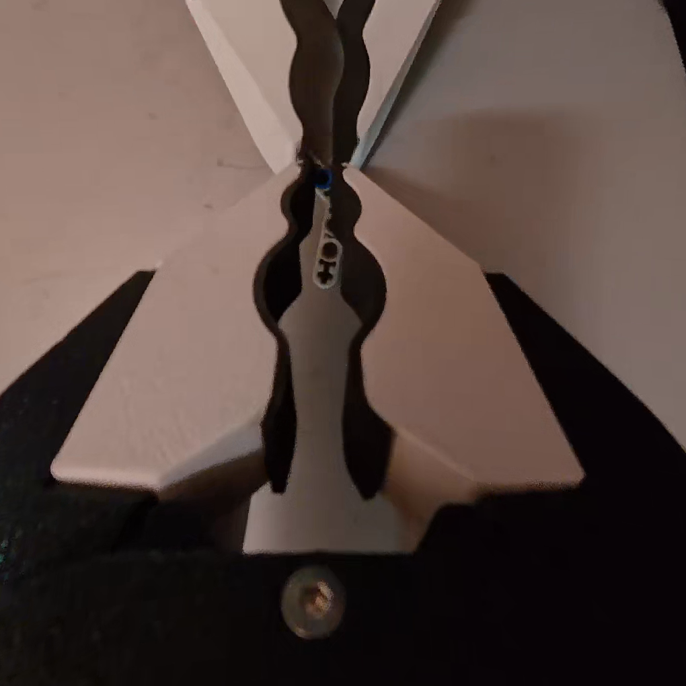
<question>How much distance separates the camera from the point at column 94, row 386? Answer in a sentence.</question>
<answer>The camera is separated from the point at column 94, row 386 by 77 mm.</answer>
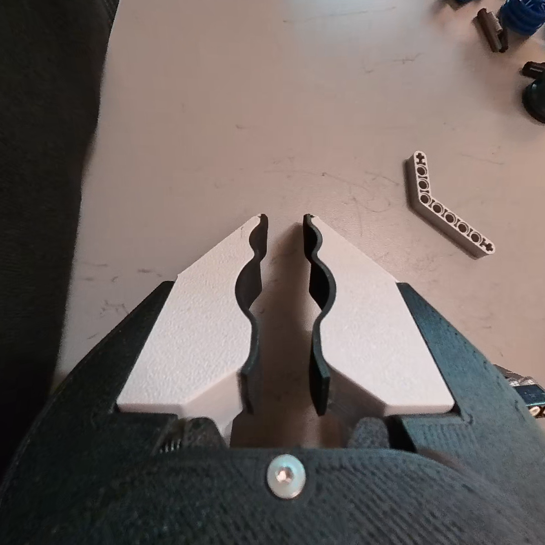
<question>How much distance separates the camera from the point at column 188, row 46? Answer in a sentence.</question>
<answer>The camera is separated from the point at column 188, row 46 by 169 mm.</answer>
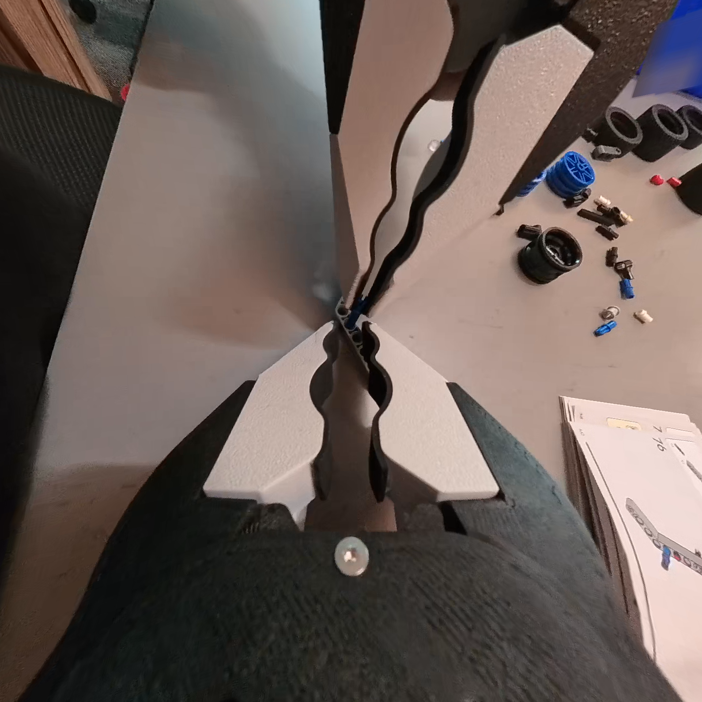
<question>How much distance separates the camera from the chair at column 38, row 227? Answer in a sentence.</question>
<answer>The camera is separated from the chair at column 38, row 227 by 120 mm.</answer>
